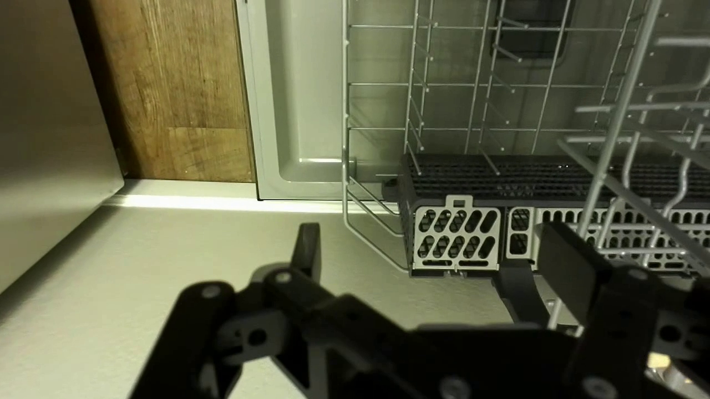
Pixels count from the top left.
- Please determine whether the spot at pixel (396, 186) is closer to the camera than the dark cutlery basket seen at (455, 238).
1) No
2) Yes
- 1) No
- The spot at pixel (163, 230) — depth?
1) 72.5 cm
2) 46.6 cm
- 1) 72.5 cm
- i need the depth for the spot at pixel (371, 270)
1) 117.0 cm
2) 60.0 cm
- 2) 60.0 cm
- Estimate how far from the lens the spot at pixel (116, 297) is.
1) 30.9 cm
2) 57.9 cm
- 2) 57.9 cm
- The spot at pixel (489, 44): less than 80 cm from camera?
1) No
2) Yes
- 2) Yes
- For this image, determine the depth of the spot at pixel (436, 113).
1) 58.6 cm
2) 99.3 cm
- 1) 58.6 cm
